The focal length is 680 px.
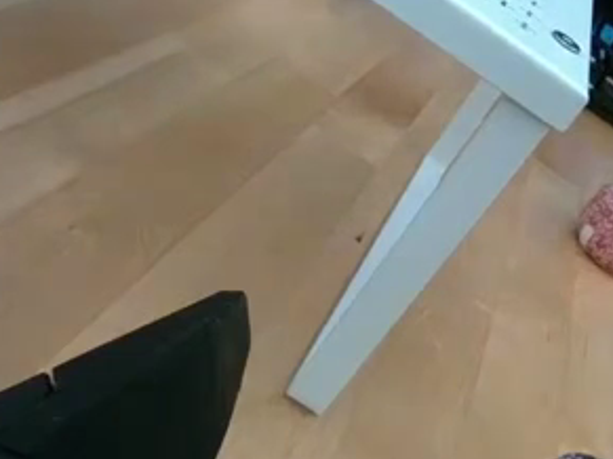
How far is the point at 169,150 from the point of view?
1.086ft

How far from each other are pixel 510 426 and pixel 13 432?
0.270 m

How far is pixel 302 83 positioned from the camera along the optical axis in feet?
1.432

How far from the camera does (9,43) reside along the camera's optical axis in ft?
1.096

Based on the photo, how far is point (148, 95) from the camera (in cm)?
35.3

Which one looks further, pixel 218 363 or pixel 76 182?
pixel 76 182

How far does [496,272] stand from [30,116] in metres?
0.247

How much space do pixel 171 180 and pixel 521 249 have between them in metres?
0.220

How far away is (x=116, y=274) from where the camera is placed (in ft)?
0.875

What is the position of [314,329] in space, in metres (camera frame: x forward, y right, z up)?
(0.292, 0.005, -0.042)

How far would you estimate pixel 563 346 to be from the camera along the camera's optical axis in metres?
0.362

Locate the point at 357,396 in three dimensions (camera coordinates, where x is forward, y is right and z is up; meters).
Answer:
(0.275, 0.021, -0.067)

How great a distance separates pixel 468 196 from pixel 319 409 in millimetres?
109

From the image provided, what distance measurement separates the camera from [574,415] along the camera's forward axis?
32.4 centimetres

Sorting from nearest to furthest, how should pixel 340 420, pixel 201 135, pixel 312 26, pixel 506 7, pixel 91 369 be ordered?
pixel 91 369 → pixel 506 7 → pixel 340 420 → pixel 201 135 → pixel 312 26

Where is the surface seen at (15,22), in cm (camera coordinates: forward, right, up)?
(34.8, -13.6, 9.9)

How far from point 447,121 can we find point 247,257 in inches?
10.06

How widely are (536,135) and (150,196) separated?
0.181 m

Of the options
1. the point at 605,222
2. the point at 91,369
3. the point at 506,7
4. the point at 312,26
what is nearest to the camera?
the point at 91,369

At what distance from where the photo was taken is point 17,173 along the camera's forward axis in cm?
28.0

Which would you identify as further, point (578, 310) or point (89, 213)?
point (578, 310)

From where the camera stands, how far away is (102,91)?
1.114 ft

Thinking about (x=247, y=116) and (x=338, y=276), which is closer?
(x=338, y=276)
